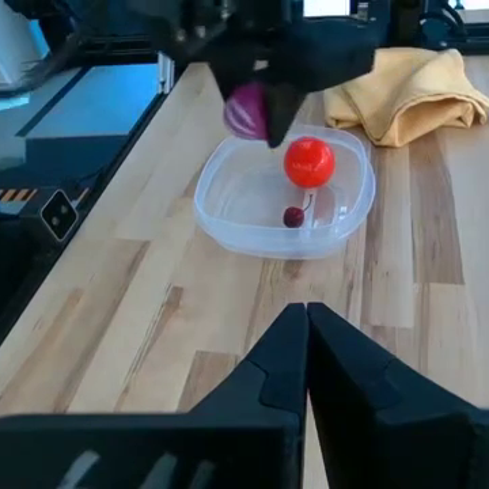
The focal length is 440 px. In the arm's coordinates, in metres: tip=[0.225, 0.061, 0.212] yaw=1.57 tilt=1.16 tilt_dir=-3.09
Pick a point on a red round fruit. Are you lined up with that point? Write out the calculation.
Red round fruit: pixel (310, 162)
Spot straight below the gripper: below the image
Error right in the image ≈ 0.015 m
Error up in the image ≈ 0.323 m
Image right, in the arm's axes = (cos(yaw), sin(yaw)) = (cos(1.57), sin(1.57)) = (0.001, 1.000)
Image up, in the arm's axes = (-sin(yaw), cos(yaw)) = (-1.000, 0.001)
Move = error right × image right + error up × image up = 0.015 × (0.001, 1.000) + 0.323 × (-1.000, 0.001) = (-0.323, 0.015) m
New position = tip + move = (0.225, 0.061) + (-0.323, 0.015) = (-0.098, 0.076) m
Distance to move = √((-0.323)² + 0.015²) = 0.323 m
Lined up (within 0.02 m)? 0.323 ≥ 0.02, so no
